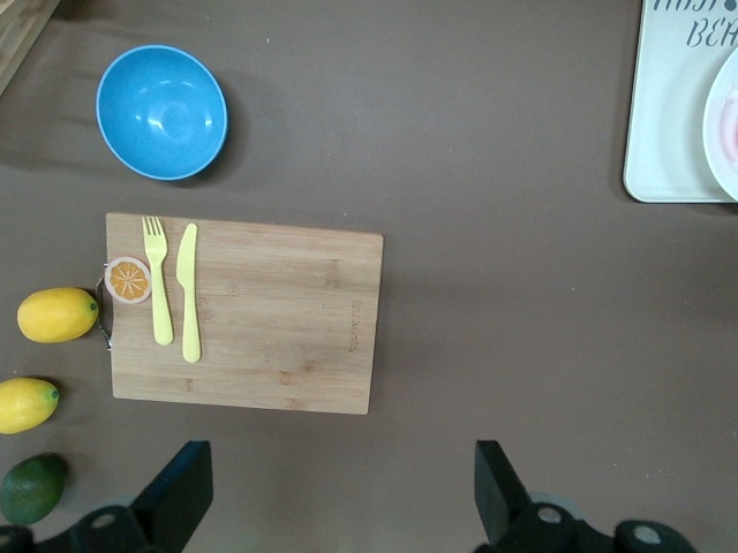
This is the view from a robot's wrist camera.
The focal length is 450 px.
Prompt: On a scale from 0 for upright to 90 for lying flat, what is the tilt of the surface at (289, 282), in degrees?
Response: 90

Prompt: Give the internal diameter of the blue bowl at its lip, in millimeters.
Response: 123

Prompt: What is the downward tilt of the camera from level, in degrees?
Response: 79

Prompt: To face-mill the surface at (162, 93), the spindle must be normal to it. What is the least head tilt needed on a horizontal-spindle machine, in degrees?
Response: 67

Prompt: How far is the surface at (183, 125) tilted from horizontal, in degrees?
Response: 1

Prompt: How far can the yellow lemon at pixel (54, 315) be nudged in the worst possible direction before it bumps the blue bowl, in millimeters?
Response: 160

